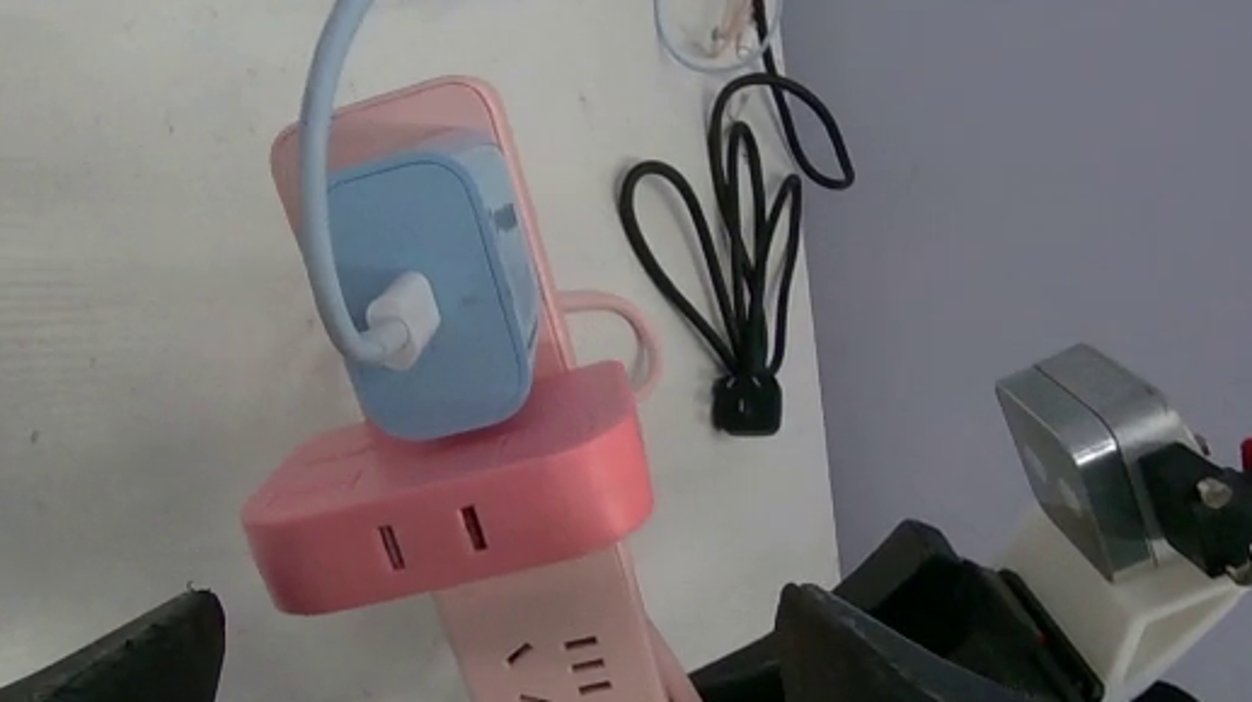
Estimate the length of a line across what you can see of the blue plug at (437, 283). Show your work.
Actual size ≈ 4.3 cm
Edge pixels: (420, 145), (457, 433)
Size in pixels = √((457 − 420)² + (433 − 145)²) = 290 px
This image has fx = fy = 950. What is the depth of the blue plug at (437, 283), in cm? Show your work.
Depth = focal length × actual size ÷ size in pixels = 950 × 4.3 ÷ 290 = 14.1 cm
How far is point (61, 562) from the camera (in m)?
0.26
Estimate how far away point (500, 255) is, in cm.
13.9
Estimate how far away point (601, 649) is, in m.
0.21
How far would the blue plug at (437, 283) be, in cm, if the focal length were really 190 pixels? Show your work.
Depth = focal length × actual size ÷ size in pixels = 190 × 4.3 ÷ 290 = 2.8 cm
